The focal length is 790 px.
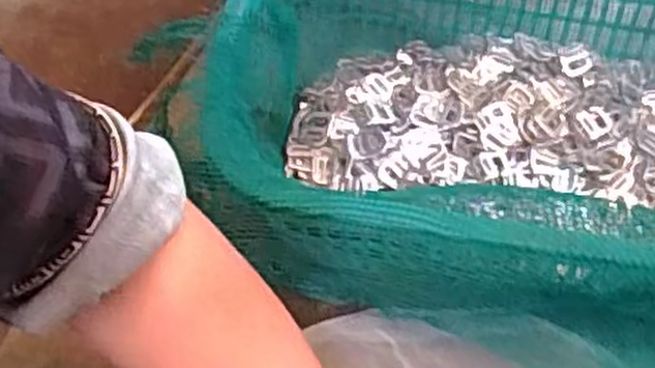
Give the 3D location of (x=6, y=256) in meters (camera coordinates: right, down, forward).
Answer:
(-0.105, 0.023, 0.276)

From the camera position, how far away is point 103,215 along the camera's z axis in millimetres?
324

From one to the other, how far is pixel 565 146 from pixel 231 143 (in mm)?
311

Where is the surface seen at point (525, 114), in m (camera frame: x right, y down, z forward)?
(0.175, -0.062, 0.685)

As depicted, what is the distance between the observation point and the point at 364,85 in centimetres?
69.0

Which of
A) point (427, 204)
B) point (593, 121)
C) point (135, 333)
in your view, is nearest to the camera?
point (135, 333)

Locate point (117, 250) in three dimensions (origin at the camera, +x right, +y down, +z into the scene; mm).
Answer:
(-83, 26, 329)

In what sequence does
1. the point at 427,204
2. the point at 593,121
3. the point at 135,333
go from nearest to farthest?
1. the point at 135,333
2. the point at 427,204
3. the point at 593,121

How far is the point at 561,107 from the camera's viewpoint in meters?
0.695

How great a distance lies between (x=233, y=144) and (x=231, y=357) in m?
0.193

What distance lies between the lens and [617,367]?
566 mm

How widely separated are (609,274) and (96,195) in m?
0.315

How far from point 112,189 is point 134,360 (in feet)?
0.286

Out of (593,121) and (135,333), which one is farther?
(593,121)

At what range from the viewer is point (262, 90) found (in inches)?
23.26

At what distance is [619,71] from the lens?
2.382 ft

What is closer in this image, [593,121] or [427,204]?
[427,204]

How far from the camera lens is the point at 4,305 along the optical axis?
34.3cm

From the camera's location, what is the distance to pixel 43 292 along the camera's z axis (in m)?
0.333

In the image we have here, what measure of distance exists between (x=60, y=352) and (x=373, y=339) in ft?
0.776

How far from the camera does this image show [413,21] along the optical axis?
2.536 feet

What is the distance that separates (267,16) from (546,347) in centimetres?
31.7
